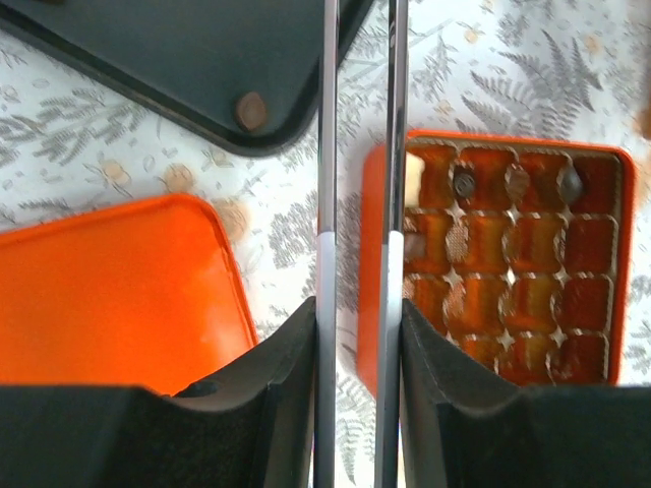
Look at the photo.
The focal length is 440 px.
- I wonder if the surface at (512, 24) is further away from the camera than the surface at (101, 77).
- yes
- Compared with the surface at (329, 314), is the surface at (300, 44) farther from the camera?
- yes
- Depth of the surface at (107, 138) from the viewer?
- approximately 28.3 cm
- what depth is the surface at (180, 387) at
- approximately 29.9 cm
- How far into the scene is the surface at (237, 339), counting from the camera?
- approximately 30.2 cm
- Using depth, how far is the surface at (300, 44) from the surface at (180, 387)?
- approximately 24.4 cm
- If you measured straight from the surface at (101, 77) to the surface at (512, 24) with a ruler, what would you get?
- approximately 28.7 cm
